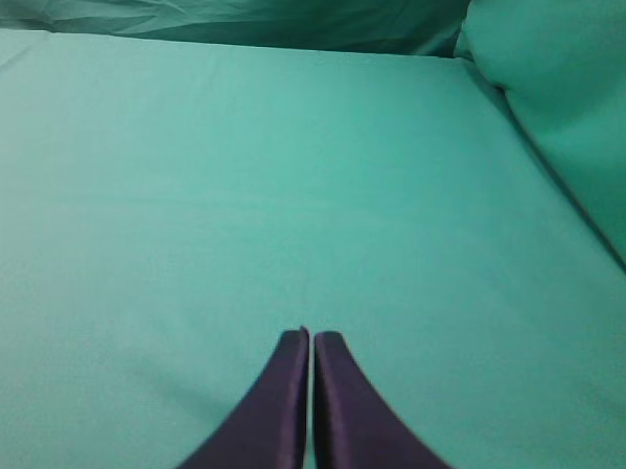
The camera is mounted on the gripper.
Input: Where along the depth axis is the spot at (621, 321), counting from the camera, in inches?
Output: 12.4 inches
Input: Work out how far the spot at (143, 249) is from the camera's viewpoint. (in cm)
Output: 34.9 centimeters
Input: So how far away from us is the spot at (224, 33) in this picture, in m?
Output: 0.683 meters
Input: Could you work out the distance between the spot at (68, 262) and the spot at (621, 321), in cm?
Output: 34.8 centimeters
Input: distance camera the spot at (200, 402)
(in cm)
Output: 26.3 centimeters
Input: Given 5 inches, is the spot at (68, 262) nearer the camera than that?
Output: No
